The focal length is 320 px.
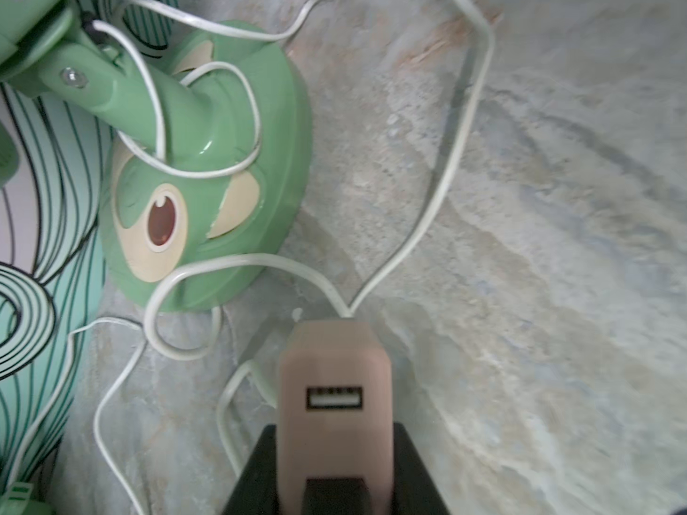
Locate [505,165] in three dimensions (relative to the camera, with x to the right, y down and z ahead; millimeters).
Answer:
(77, -41, 153)

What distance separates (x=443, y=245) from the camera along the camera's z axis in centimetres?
16.2

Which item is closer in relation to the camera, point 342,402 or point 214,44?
point 342,402

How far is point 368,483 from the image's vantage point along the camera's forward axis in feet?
0.222

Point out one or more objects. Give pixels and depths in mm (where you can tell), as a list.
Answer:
- white cord (449, 178)
- green fan (205, 168): 204 mm
- adapter (335, 364): 69 mm

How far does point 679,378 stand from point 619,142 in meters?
0.087

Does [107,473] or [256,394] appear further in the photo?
[107,473]

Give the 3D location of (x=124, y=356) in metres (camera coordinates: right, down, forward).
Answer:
(-0.202, 0.086, 0.283)

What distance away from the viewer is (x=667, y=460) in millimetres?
114

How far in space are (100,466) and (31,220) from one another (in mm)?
223

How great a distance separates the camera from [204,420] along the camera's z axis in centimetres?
22.4

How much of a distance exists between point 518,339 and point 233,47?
9.46 inches

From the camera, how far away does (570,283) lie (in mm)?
135

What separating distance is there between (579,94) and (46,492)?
53.7 cm

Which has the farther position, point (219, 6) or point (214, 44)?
point (219, 6)

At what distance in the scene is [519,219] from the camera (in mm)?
147

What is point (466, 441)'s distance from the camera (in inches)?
5.69

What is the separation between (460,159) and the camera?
5.96 inches
